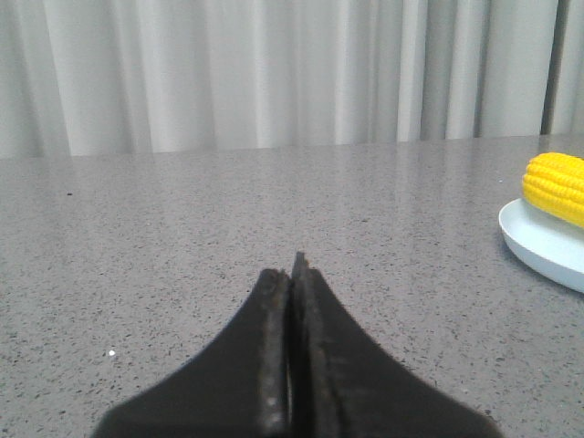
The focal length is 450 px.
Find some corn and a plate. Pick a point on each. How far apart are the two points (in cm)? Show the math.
Corn: pixel (554, 177), depth ≈ 37.4 cm
Plate: pixel (548, 244), depth ≈ 36.1 cm
Gap across the image ≈ 5.5 cm
Depth gap = 37.4 − 36.1 = 1.3 cm
Straight-line distance = √(gap across the image² + depth gap²) = √(5.5² + 1.3²) = 5.7 cm
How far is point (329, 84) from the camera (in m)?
0.736
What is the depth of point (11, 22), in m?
0.682
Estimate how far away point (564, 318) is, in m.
0.272
